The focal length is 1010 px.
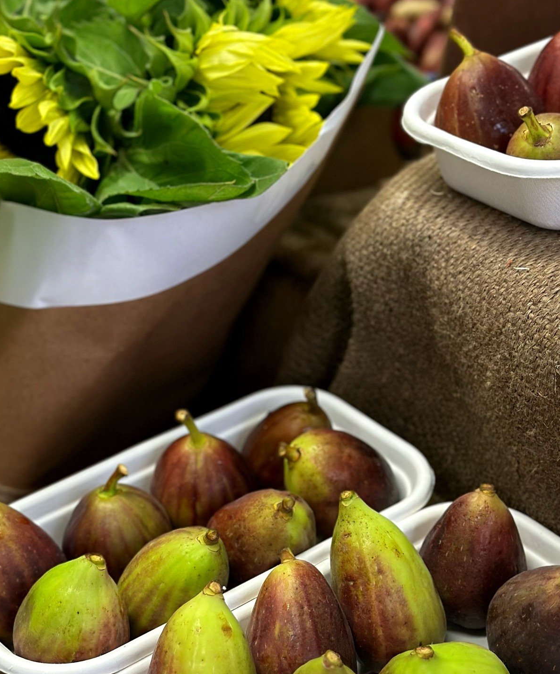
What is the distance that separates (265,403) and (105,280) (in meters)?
0.14

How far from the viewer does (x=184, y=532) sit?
1.61 feet

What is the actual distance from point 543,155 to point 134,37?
28 centimetres

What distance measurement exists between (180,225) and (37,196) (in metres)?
0.08

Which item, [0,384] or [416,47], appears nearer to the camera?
[0,384]

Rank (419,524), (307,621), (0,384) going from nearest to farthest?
(307,621) → (419,524) → (0,384)

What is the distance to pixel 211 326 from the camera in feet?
2.29

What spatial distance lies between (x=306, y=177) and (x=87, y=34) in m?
0.16

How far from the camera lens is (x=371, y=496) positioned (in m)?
0.55

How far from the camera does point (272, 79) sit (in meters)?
0.61

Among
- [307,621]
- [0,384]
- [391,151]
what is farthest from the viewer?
[391,151]

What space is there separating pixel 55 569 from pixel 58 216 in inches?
8.6

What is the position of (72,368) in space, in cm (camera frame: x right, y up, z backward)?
(-13, -2, -63)

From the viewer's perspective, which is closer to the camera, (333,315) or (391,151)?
(333,315)

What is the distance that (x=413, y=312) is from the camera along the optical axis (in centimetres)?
60

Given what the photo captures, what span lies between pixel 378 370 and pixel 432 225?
117 millimetres

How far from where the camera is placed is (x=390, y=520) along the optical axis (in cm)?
51

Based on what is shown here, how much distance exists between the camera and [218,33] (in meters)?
0.61

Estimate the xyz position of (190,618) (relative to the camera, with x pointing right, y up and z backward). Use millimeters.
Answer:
(-37, -117, -419)

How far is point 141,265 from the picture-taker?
1.99 feet

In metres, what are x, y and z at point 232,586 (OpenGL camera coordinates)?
(-0.02, -0.13, -0.53)

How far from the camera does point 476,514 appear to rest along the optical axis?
0.48 m

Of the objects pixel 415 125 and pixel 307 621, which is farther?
pixel 415 125
